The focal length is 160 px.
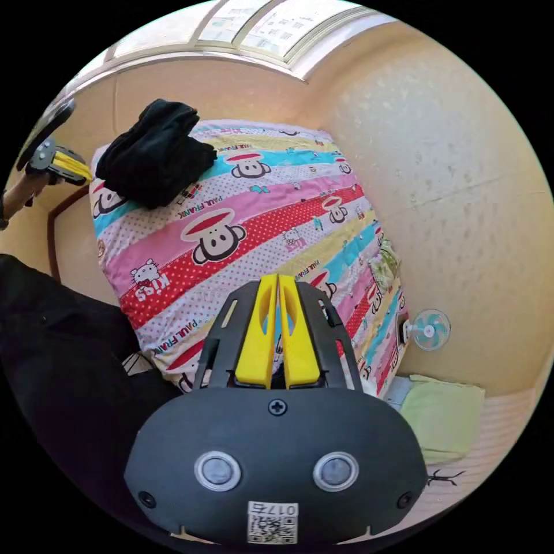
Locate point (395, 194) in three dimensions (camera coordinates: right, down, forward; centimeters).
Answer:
(83.1, -61.8, 86.4)

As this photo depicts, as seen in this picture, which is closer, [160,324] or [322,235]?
[160,324]

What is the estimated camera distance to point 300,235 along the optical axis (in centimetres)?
64.1

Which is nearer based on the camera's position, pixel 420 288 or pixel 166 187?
pixel 166 187

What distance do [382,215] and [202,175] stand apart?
1.191 m

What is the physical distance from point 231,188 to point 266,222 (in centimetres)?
18.1

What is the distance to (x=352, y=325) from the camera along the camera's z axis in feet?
2.435

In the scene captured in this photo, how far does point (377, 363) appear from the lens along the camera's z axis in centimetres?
83.3

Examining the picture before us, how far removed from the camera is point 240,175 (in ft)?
1.762

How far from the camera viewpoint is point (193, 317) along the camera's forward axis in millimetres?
412

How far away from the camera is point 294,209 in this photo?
25.31 inches

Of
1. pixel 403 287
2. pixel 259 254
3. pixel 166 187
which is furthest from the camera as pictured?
pixel 403 287

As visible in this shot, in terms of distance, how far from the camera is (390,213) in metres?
0.959

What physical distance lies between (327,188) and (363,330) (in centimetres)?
80.1

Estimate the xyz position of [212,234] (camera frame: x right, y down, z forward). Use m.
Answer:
(-0.199, -0.148, 0.471)

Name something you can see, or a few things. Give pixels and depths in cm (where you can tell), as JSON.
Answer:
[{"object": "small fan", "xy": [430, 329]}, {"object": "black folded garment", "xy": [156, 153]}, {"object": "bed", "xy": [277, 213], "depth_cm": 59.5}, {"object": "green cushion", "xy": [444, 415]}]

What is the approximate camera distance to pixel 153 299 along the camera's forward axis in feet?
1.196

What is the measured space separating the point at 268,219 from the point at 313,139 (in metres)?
0.785
